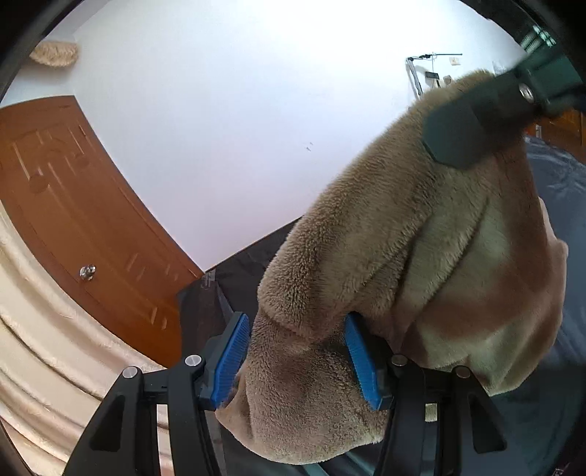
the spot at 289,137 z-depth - 1.32 m
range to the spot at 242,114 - 1.17 m
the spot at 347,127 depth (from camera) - 1.34 m
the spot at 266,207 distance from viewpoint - 1.58 m
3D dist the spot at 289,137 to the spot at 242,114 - 0.34 m
